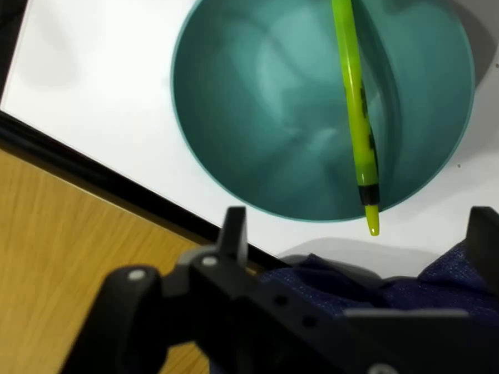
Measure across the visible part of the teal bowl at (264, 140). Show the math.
True size: about 16.9 cm
Opposite edges: (173, 104), (472, 104)
Size in the image = 472 - 173 = 299 px
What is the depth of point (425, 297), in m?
0.366
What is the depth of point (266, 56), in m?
0.284
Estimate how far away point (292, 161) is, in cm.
30.5
